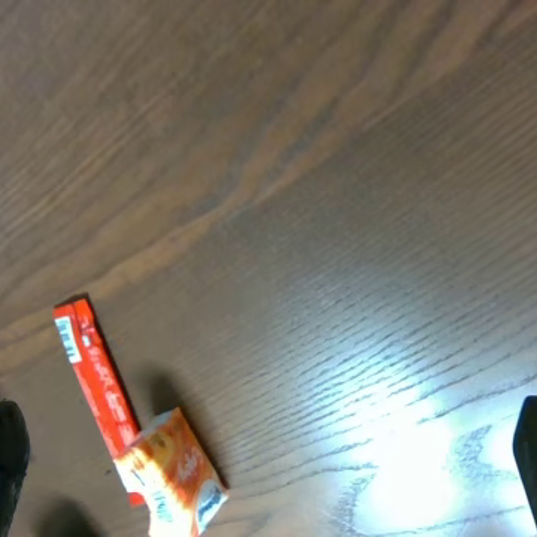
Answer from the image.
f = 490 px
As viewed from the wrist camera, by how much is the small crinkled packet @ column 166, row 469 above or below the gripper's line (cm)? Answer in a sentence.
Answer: Relative to where the jaws point in the wrist view, the small crinkled packet @ column 166, row 469 is 16.5 centimeters down.
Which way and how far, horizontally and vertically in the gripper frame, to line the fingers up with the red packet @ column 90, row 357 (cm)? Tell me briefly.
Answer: It's 12.2 centimeters to the left and 12.7 centimeters down.
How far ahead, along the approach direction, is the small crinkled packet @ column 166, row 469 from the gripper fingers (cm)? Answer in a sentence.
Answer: The approach-axis offset between the TCP and the small crinkled packet @ column 166, row 469 is 14.6 centimeters.
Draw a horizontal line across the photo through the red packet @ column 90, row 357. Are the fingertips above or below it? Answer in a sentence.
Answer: The fingertips appear below the red packet @ column 90, row 357 in the photo.
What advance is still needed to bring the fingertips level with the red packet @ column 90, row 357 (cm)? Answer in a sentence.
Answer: The axial distance from the jaws to the red packet @ column 90, row 357 is 20.9 centimeters.
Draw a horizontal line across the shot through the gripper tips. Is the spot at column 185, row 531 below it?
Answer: Yes.
